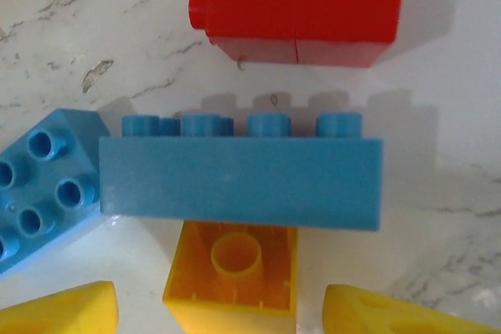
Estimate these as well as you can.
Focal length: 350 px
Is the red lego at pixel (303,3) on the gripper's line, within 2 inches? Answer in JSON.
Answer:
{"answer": false}
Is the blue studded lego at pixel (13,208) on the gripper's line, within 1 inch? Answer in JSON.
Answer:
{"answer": false}
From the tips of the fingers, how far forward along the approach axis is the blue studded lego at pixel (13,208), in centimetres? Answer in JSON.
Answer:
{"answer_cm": 2.0}
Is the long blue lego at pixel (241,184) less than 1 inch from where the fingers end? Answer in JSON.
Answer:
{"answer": false}
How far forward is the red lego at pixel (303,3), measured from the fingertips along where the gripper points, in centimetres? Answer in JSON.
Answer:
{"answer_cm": 0.8}
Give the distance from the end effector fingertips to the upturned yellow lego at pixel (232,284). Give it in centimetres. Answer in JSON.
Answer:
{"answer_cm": 1.0}
